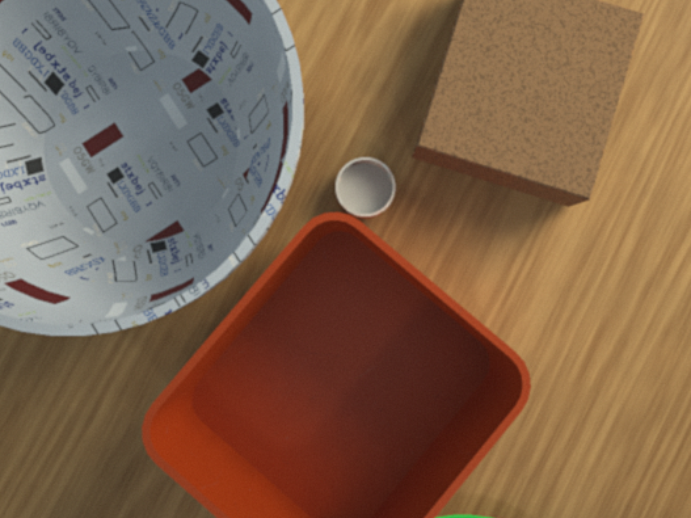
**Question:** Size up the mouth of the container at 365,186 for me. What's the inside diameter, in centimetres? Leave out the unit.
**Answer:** 2.9

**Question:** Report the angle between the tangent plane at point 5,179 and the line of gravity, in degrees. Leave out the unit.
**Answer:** 36

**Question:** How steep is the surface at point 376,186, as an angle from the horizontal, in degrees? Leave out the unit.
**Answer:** 0

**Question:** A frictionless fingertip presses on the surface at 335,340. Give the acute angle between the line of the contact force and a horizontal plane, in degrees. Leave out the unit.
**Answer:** 90

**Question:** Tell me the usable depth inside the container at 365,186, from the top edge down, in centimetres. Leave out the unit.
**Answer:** 1.0

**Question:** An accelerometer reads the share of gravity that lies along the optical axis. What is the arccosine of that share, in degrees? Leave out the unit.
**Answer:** 2

